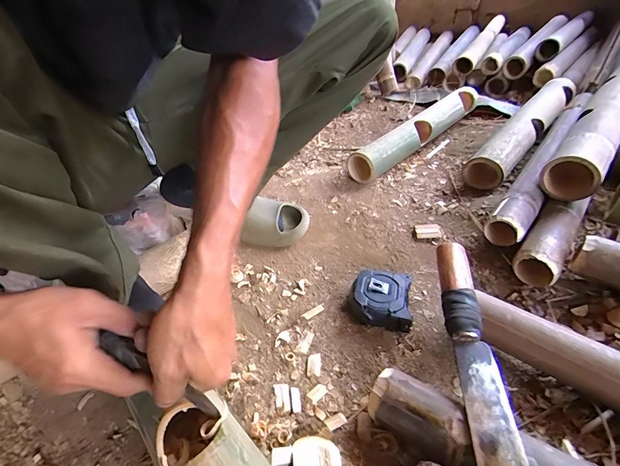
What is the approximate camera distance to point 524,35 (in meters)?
1.167

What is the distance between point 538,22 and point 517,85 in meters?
0.409

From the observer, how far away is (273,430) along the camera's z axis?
0.357 m

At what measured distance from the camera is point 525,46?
1100 millimetres

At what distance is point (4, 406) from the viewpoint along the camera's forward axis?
0.399m

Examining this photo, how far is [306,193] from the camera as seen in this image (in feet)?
2.341

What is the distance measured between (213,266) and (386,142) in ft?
1.866

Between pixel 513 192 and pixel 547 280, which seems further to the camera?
pixel 513 192

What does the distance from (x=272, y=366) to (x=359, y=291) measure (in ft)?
0.489

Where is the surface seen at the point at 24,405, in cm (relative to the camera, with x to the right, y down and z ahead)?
(-35.6, 21.5, 39.9)

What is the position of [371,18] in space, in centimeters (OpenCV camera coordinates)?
(8.1, -28.6, 44.2)

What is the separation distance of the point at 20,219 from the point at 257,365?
297 millimetres

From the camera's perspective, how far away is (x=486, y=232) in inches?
20.77

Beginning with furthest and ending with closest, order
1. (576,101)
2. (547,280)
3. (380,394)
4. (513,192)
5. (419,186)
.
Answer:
1. (576,101)
2. (419,186)
3. (513,192)
4. (547,280)
5. (380,394)

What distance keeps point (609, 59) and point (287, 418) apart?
4.060 feet

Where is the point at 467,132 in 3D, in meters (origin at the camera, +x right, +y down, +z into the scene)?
(0.421, -0.268, 0.889)

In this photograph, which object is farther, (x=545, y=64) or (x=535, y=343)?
(x=545, y=64)

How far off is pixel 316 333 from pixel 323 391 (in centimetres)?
7.6

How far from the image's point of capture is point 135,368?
0.268 metres

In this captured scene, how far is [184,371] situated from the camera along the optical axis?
0.762 feet

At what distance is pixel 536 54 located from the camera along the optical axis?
3.146 feet

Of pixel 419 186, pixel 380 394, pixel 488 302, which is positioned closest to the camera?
pixel 380 394

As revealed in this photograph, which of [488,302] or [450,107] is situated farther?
[450,107]
